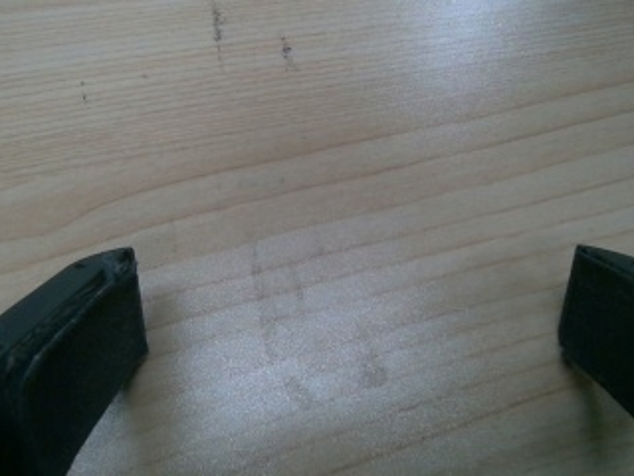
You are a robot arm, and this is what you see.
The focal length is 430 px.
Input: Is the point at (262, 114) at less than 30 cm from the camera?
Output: yes
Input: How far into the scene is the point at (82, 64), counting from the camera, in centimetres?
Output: 14.0
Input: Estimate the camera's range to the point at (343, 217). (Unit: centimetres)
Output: 12.3
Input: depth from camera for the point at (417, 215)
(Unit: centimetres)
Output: 12.4
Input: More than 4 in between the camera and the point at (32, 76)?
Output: yes
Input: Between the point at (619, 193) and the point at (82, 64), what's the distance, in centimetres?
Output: 17.3
